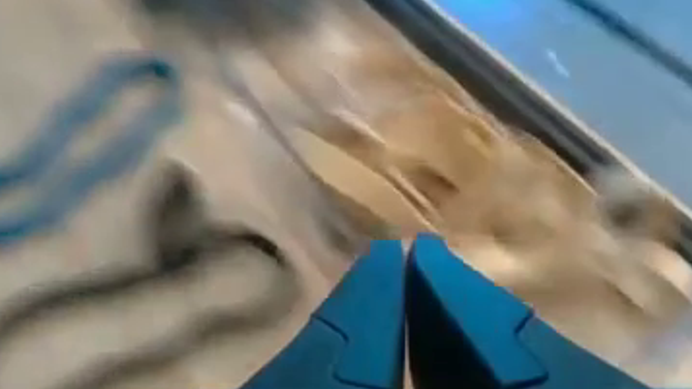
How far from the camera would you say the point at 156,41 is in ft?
1.358

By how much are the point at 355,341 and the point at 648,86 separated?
73.86 inches

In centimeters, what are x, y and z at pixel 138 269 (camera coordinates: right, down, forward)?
(-10.2, 3.7, 31.2)

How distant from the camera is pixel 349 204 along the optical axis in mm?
311

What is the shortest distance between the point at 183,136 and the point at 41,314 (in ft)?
0.403

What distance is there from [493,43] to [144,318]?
269 mm

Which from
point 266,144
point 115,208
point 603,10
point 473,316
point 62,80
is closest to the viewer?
point 473,316

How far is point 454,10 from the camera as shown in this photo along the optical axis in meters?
0.426

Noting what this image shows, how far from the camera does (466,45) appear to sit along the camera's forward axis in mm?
401

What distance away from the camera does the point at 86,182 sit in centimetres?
34.3

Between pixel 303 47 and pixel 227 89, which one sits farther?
pixel 303 47

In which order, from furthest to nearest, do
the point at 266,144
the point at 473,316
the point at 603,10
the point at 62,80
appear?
1. the point at 603,10
2. the point at 62,80
3. the point at 266,144
4. the point at 473,316

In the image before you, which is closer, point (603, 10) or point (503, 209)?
point (503, 209)

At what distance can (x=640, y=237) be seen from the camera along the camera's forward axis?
30.5 centimetres

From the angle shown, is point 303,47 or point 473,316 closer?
point 473,316

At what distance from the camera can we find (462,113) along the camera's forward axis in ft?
1.093

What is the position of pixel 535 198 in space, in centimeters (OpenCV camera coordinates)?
(9.6, 0.2, 31.7)

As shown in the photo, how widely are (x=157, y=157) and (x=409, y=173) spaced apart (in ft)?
0.473

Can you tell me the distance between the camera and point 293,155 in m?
0.358

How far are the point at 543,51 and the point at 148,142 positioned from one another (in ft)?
0.837

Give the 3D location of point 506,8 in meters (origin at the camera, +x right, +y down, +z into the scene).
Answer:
(0.114, -0.132, 0.436)

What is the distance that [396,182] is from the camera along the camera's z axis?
1.029ft

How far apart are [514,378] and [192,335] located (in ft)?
0.827
